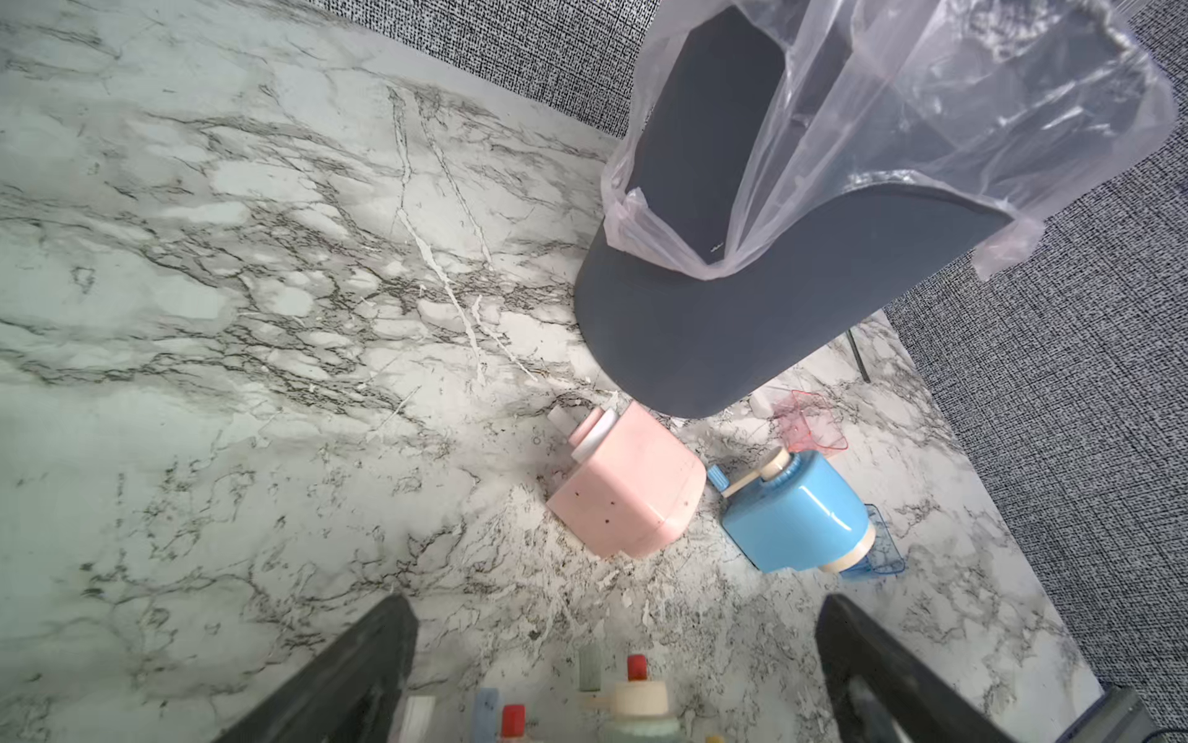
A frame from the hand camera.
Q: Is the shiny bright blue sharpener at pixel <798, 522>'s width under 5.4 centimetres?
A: No.
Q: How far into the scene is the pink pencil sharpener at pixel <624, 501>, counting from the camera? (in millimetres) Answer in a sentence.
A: In camera coordinates, the pink pencil sharpener at pixel <624, 501> has a depth of 211 millimetres.
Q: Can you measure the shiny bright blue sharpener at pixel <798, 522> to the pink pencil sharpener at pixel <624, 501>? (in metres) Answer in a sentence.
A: The shiny bright blue sharpener at pixel <798, 522> and the pink pencil sharpener at pixel <624, 501> are 0.137 metres apart.
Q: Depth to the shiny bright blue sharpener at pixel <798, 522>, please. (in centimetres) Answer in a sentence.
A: The shiny bright blue sharpener at pixel <798, 522> sits 27.5 centimetres from the camera.
